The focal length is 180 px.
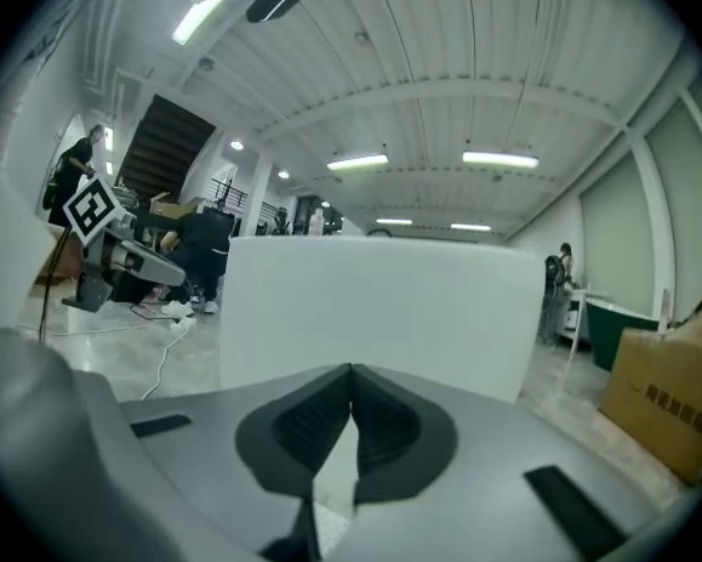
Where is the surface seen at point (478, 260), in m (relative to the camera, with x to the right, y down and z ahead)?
(0.162, -0.026, 0.203)

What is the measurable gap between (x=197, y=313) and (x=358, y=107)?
3.000m

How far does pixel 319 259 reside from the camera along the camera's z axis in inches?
12.74

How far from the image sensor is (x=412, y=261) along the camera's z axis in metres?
0.244

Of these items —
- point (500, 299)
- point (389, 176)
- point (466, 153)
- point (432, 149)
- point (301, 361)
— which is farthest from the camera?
point (389, 176)

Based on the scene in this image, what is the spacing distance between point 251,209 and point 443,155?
3648 mm

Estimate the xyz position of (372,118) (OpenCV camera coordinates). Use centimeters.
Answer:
(31.7, -245.8, 218.3)

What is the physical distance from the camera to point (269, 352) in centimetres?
38.2

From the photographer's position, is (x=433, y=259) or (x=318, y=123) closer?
(x=433, y=259)

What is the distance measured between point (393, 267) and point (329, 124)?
3373 millimetres

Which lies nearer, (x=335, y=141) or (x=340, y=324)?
(x=340, y=324)

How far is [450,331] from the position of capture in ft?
0.706

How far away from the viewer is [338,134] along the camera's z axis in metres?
2.633

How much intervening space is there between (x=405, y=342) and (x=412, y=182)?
4.477m

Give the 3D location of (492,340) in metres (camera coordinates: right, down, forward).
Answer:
(0.177, 0.076, 0.188)

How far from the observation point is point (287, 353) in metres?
0.353

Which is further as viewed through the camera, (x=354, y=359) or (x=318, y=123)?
(x=318, y=123)

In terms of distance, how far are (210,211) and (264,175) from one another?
4.144ft

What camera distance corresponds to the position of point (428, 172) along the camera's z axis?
3286mm

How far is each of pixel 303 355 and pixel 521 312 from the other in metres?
0.355

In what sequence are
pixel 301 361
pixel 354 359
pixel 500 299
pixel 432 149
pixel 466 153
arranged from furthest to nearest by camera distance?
pixel 432 149, pixel 466 153, pixel 301 361, pixel 354 359, pixel 500 299

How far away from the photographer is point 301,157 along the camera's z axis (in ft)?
11.108

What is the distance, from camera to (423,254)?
0.781 ft
